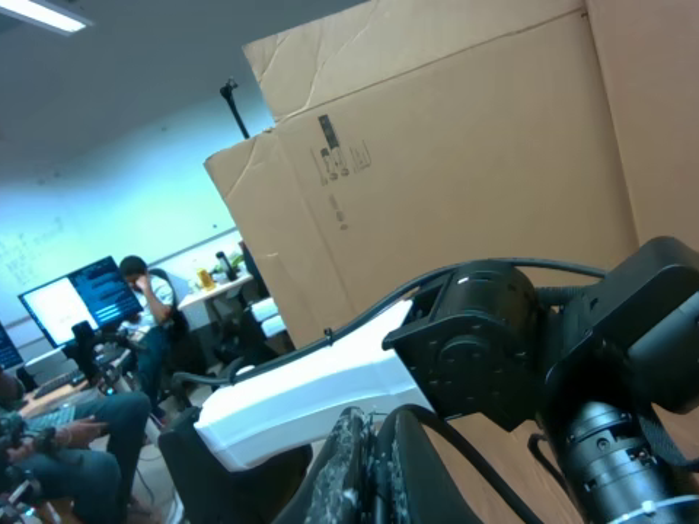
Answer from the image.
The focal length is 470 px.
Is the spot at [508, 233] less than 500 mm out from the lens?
nope
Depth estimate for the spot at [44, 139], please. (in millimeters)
about 3955 mm
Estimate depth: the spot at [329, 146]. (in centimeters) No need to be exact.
about 96 cm
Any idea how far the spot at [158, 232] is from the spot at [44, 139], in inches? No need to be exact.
about 44 in
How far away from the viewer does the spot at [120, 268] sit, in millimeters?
about 4042 mm
